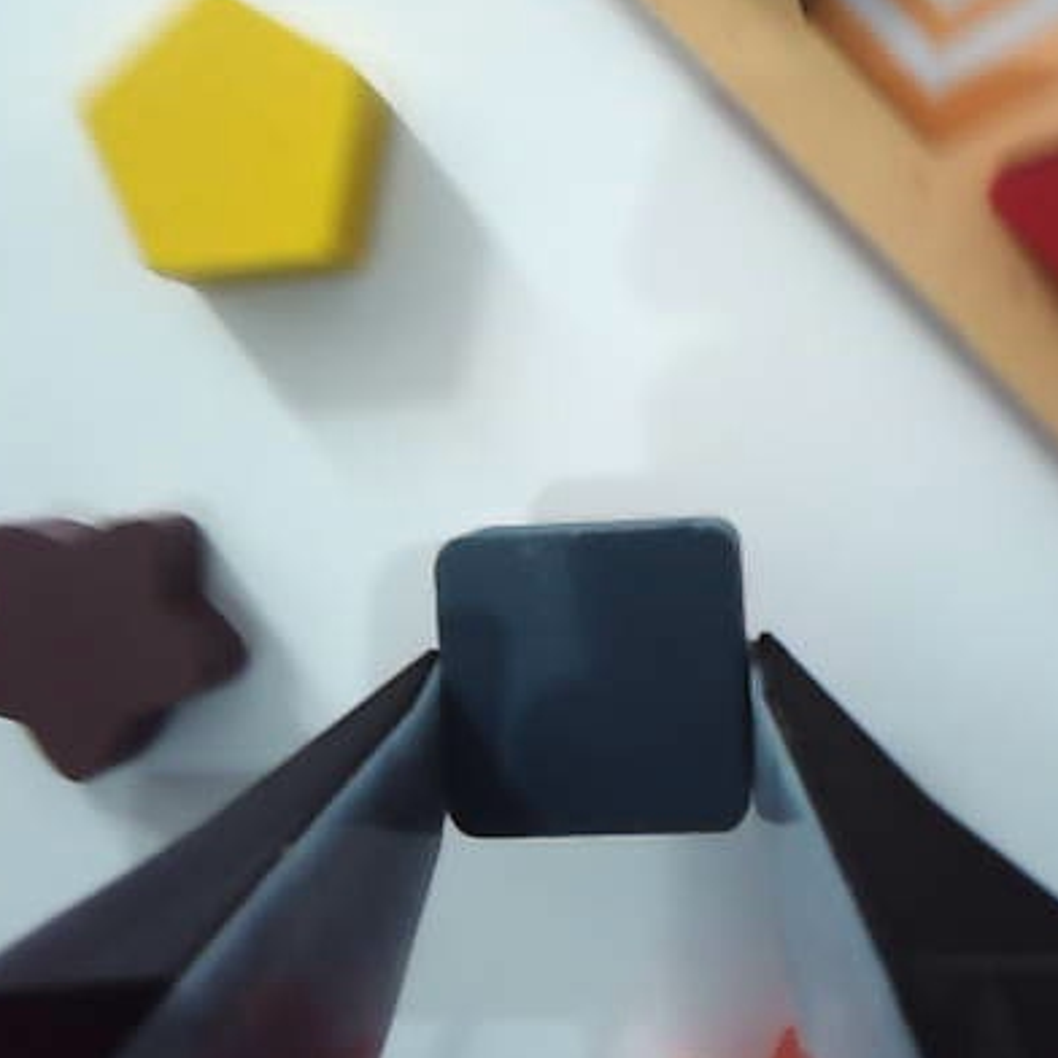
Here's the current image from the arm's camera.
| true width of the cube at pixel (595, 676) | 0.031 m |
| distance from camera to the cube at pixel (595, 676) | 0.121 m |
